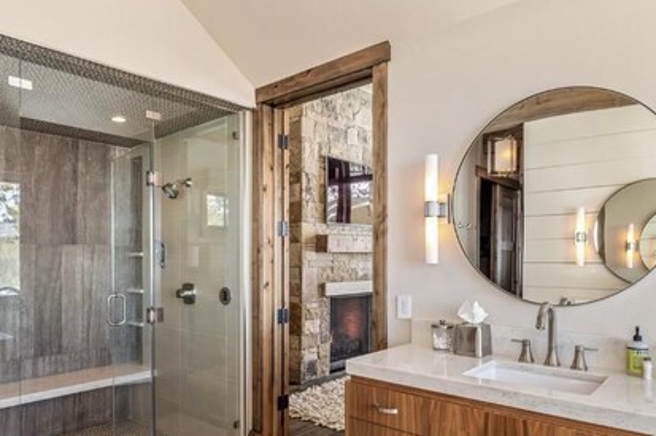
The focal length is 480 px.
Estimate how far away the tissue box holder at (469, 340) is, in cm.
219.7
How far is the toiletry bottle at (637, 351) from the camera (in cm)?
182.4
